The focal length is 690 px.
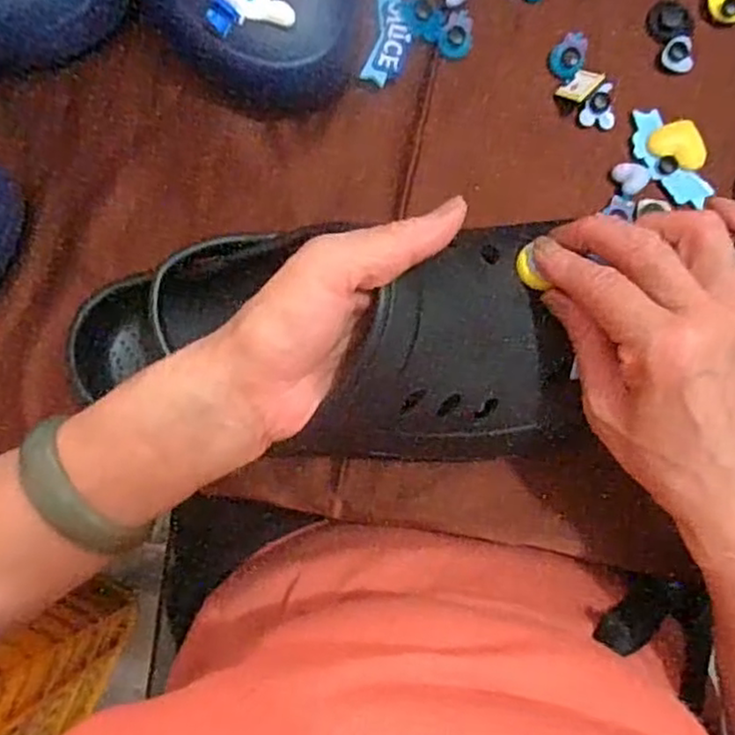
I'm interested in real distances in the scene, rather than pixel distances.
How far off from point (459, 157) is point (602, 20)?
117 millimetres

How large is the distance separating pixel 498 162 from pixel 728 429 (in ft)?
0.679

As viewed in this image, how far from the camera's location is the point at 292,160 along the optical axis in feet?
1.310

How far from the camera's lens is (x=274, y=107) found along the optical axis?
39.8 cm

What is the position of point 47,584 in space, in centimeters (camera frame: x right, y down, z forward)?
(-13.5, 9.2, 28.9)

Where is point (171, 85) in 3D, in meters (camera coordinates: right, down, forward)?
(-0.106, -0.151, 0.395)

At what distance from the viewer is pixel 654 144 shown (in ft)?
1.282

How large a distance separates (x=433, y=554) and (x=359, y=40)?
28.4 cm

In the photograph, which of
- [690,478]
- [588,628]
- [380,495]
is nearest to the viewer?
[690,478]

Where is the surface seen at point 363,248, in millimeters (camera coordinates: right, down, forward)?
(-1, -44, 262)

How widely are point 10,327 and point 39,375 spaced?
0.029 metres

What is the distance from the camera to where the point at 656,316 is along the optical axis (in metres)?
0.256

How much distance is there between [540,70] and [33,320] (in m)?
0.313

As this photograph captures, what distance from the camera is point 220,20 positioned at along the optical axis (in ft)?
1.147

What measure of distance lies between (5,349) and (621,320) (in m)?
0.311

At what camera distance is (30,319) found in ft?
1.246

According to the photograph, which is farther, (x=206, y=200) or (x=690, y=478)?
(x=206, y=200)

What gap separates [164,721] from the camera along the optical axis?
0.234m

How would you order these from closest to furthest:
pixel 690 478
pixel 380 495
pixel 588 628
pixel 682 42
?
pixel 690 478 < pixel 588 628 < pixel 380 495 < pixel 682 42

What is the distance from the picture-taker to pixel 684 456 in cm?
25.8

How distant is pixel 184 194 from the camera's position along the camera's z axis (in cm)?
39.8

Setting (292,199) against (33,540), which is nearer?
(33,540)
